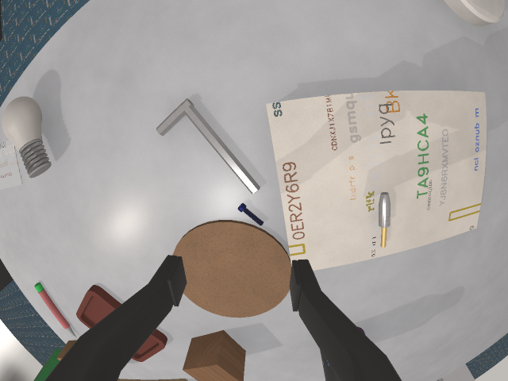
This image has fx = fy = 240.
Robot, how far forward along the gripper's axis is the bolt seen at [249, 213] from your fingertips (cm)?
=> 6.9 centimetres
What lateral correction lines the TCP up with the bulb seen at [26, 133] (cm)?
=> left by 18.5 centimetres
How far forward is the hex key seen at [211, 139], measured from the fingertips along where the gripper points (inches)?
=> 2.7 inches
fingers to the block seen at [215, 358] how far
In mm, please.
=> 148 millimetres
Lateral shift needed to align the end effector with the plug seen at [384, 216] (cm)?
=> right by 9.2 centimetres
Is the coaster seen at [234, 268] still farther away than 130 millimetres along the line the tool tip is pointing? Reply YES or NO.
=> NO
